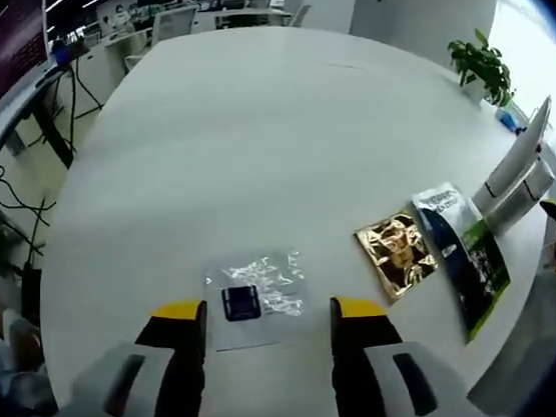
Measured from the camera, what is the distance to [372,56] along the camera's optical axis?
1.680 ft

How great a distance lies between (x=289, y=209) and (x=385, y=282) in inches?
3.78

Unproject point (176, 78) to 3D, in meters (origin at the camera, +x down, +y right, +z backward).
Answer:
(-0.246, -0.189, -0.313)

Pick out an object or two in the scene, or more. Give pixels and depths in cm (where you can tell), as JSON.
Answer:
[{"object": "green-and-black packet", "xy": [467, 257]}, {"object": "clear sachet", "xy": [256, 299]}, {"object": "gold foil packet", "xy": [398, 255], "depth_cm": 15.1}]

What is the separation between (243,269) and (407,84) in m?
0.559

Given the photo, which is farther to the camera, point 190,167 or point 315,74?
point 315,74

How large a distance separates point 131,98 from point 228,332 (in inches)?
15.49

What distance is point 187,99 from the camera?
0.262 meters

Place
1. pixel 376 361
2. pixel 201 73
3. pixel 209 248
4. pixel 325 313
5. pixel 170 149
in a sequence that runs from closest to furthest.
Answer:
pixel 376 361
pixel 325 313
pixel 209 248
pixel 170 149
pixel 201 73

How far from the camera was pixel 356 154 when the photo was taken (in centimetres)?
21.3

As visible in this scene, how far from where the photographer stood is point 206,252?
146 millimetres

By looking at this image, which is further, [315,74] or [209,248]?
[315,74]

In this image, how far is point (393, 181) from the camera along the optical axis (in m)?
0.196

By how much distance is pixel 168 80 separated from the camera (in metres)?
0.309

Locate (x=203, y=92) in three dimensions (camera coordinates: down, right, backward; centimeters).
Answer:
(-17.7, -11.1, -27.4)

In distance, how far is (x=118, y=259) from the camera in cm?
13.3

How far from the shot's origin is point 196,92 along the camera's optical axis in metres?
0.274

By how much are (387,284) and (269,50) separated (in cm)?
53.9
